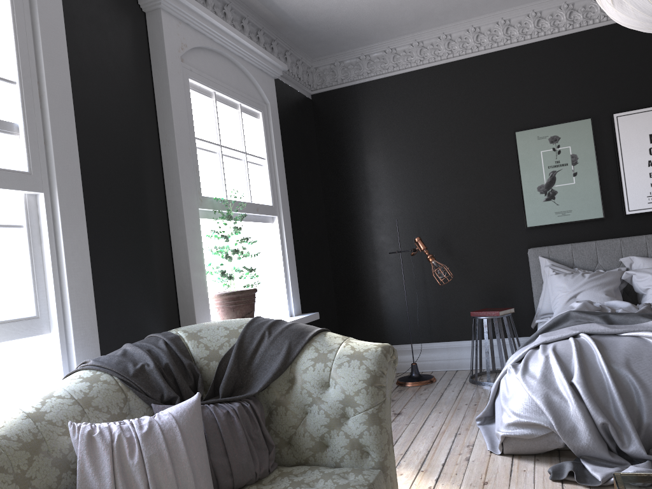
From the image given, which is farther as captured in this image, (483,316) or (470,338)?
(470,338)

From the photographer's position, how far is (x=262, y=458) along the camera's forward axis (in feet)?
8.41

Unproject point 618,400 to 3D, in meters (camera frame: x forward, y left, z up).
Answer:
(3.32, -1.72, -0.85)

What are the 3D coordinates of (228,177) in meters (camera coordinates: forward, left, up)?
(4.74, 0.81, 0.66)

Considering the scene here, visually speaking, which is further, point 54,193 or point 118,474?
point 54,193

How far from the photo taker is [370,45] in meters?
6.68

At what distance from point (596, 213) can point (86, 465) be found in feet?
18.1

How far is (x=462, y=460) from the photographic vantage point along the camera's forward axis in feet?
12.1

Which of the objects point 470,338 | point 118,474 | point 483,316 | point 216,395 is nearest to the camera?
point 118,474

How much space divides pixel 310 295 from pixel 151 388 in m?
3.82

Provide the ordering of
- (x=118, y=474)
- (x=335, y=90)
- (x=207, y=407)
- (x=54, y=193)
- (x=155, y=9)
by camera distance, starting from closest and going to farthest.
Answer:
(x=118, y=474) → (x=207, y=407) → (x=54, y=193) → (x=155, y=9) → (x=335, y=90)

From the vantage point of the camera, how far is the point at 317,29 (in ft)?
20.0

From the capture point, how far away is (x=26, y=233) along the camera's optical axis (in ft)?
9.30

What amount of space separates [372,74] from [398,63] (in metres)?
0.33

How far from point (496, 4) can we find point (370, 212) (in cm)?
263

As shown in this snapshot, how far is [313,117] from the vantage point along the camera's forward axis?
7074mm

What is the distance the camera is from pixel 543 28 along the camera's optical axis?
607 centimetres

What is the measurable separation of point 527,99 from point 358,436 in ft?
15.9

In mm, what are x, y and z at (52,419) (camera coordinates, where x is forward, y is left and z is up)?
(2162, 1047, -626)

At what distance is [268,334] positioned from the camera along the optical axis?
113 inches

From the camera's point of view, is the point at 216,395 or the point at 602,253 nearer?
the point at 216,395

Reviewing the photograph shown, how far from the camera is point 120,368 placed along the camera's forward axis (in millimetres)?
2533

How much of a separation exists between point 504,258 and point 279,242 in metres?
2.59
